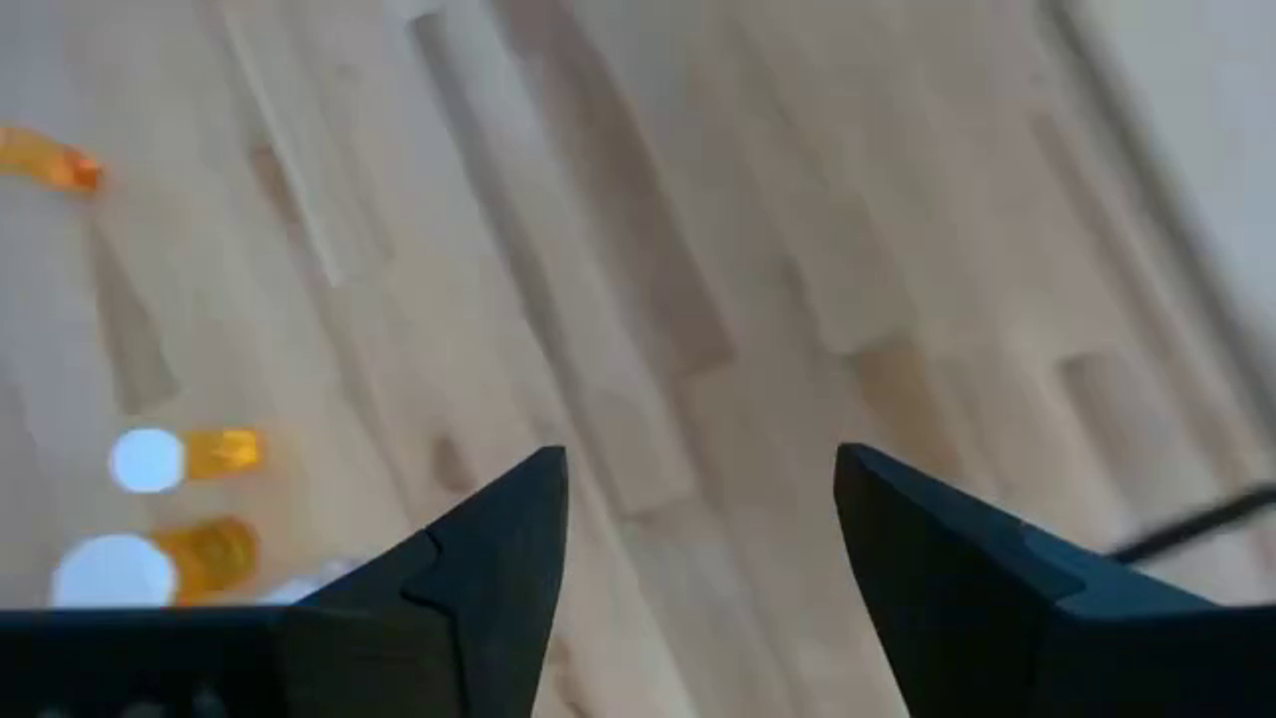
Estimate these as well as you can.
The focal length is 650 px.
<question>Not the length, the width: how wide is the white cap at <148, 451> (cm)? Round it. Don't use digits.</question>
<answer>three centimetres</answer>
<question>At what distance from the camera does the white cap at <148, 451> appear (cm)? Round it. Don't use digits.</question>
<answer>twenty-seven centimetres</answer>
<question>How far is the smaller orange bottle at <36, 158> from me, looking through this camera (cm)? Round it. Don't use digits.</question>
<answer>thirty-one centimetres</answer>
